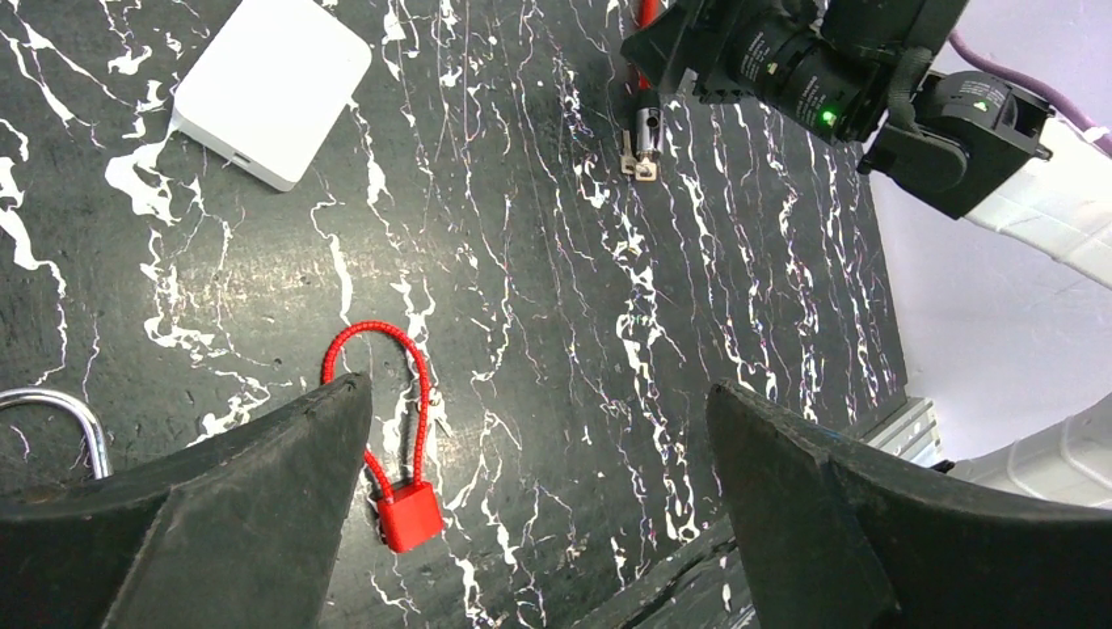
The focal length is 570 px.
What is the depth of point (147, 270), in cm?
28.7
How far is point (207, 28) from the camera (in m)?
0.313
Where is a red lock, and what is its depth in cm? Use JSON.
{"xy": [411, 514], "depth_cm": 33.9}
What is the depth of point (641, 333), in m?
0.495
